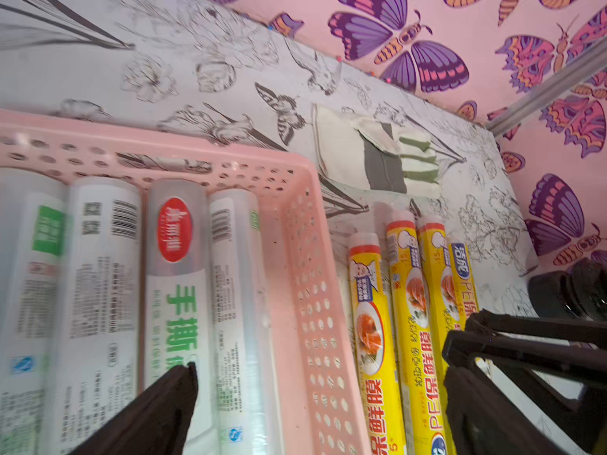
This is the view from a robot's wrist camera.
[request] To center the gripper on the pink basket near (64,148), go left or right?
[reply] left
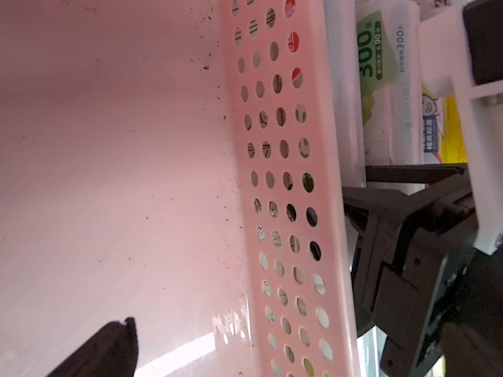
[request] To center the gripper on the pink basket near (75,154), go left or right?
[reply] left
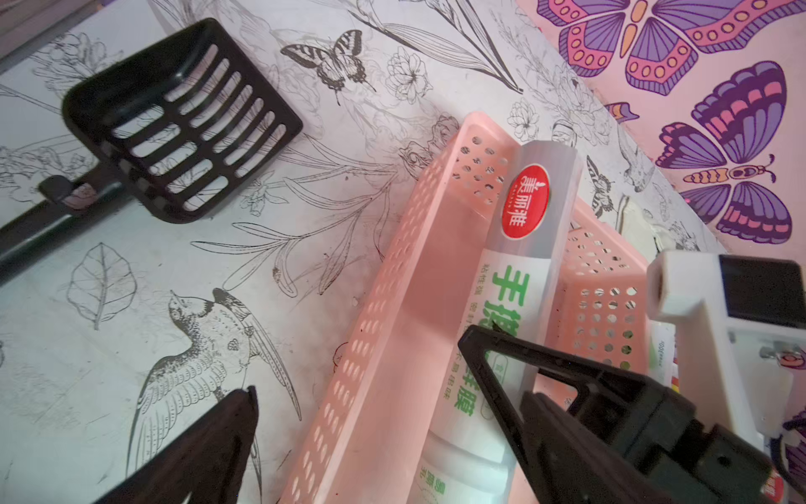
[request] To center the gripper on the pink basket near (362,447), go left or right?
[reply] left
